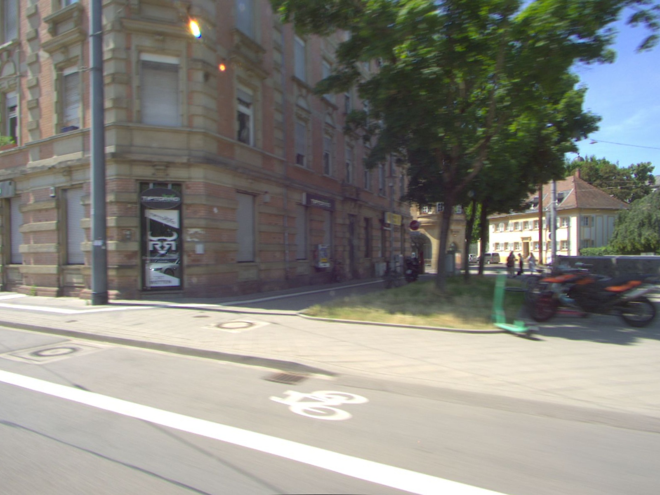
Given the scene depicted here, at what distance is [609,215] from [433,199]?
5576cm

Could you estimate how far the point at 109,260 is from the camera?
11571mm

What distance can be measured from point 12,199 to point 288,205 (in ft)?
33.6

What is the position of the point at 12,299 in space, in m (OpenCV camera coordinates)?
(-9.46, 1.49, 11.76)

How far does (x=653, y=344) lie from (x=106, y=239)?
1190 cm

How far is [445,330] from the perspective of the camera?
755 centimetres

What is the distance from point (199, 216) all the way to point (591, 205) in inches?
2407

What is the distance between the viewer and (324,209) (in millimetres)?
19820

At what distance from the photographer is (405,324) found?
313 inches

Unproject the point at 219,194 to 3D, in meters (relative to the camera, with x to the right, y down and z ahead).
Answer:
(-3.53, -1.62, 12.79)

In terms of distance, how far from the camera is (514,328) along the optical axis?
7.15 metres

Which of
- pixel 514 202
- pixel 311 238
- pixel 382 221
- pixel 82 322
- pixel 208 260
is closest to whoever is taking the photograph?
pixel 82 322

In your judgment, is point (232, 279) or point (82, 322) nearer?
point (82, 322)

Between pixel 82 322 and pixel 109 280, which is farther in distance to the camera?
pixel 109 280

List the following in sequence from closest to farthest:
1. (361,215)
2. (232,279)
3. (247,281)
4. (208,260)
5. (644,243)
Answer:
(208,260), (232,279), (247,281), (361,215), (644,243)

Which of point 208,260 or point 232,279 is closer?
point 208,260

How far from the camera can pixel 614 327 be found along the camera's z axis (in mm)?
8052

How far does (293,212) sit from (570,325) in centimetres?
1115

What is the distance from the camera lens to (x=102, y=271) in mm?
10539

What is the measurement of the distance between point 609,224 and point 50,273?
66906 millimetres

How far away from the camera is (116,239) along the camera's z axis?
37.6 ft

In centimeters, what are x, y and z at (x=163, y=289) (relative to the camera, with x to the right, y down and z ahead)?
(-501, 122, 1206)

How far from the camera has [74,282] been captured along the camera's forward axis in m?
12.5
